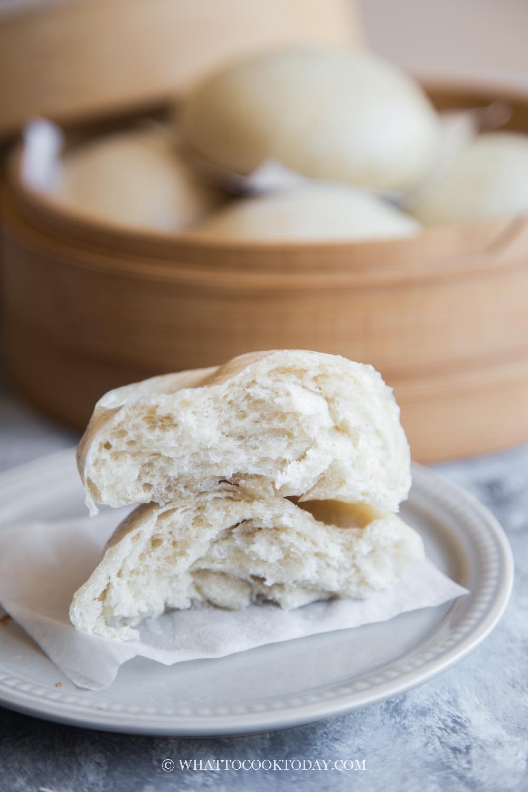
Tip to tip, the torn steamed bun @ (241,558) measures about 80 mm.
The torn steamed bun @ (241,558) appears at a camera distance of 314 mm.
Along its longest axis, the blurred bun in steamer @ (314,117) measures 88 mm.
